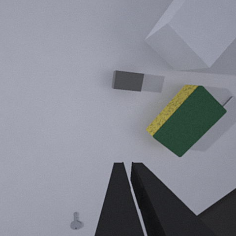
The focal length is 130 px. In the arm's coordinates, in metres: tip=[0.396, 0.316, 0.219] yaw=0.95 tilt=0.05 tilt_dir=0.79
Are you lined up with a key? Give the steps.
Key: pixel (75, 222)
Going straight down, the gripper lands at: (109, 121)
Gap right in the image ≈ -0.070 m
Gap up in the image ≈ -0.242 m
Image right, in the arm's axes = (cos(yaw), sin(yaw)) = (cos(0.95), sin(0.95)) = (0.582, 0.813)
Image up, in the arm's axes = (-sin(yaw), cos(yaw)) = (-0.813, 0.582)
Move = gap right × image right + gap up × image up = -0.070 × (0.582, 0.813) + (-0.242) × (-0.813, 0.582) = (0.156, -0.198) m
Target = tip + move = (0.396, 0.316) + (0.156, -0.198) = (0.552, 0.118) m
Length of the move = √(0.156² + (-0.198)²) = 0.252 m
Lined up (within 0.02 m)? 0.252 ≥ 0.02, so no
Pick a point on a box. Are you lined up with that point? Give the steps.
Box: pixel (199, 30)
Going straight down, the gripper lands at: (109, 121)
Gap right in the image ≈ 0.087 m
Gap up in the image ≈ 0.124 m
Image right, in the arm's axes = (cos(yaw), sin(yaw)) = (cos(0.95), sin(0.95)) = (0.582, 0.813)
Image up, in the arm's axes = (-sin(yaw), cos(yaw)) = (-0.813, 0.582)
Move = gap right × image right + gap up × image up = 0.087 × (0.582, 0.813) + 0.124 × (-0.813, 0.582) = (-0.050, 0.143) m
Target = tip + move = (0.396, 0.316) + (-0.050, 0.143) = (0.346, 0.459) m
Length of the move = √((-0.050)² + 0.143²) = 0.151 m
Lined up (within 0.02 m)? 0.151 ≥ 0.02, so no
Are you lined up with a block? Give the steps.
Block: pixel (127, 80)
Going straight down, the gripper lands at: (109, 121)
Gap right in the image ≈ 0.023 m
Gap up in the image ≈ 0.071 m
Image right, in the arm's axes = (cos(yaw), sin(yaw)) = (cos(0.95), sin(0.95)) = (0.582, 0.813)
Image up, in the arm's axes = (-sin(yaw), cos(yaw)) = (-0.813, 0.582)
Move = gap right × image right + gap up × image up = 0.023 × (0.582, 0.813) + 0.071 × (-0.813, 0.582) = (-0.044, 0.060) m
Target = tip + move = (0.396, 0.316) + (-0.044, 0.060) = (0.352, 0.376) m
Length of the move = √((-0.044)² + 0.060²) = 0.074 m
Lined up (within 0.02 m)? 0.074 ≥ 0.02, so no
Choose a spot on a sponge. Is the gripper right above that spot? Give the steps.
Sponge: pixel (186, 119)
Going straight down, the gripper lands at: (109, 121)
Gap right in the image ≈ 0.116 m
Gap up in the image ≈ 0.014 m
Image right, in the arm's axes = (cos(yaw), sin(yaw)) = (cos(0.95), sin(0.95)) = (0.582, 0.813)
Image up, in the arm's axes = (-sin(yaw), cos(yaw)) = (-0.813, 0.582)
Move = gap right × image right + gap up × image up = 0.116 × (0.582, 0.813) + 0.014 × (-0.813, 0.582) = (0.056, 0.102) m
Target = tip + move = (0.396, 0.316) + (0.056, 0.102) = (0.452, 0.418) m
Length of the move = √(0.056² + 0.102²) = 0.116 m
Lined up (within 0.02 m)? 0.116 ≥ 0.02, so no
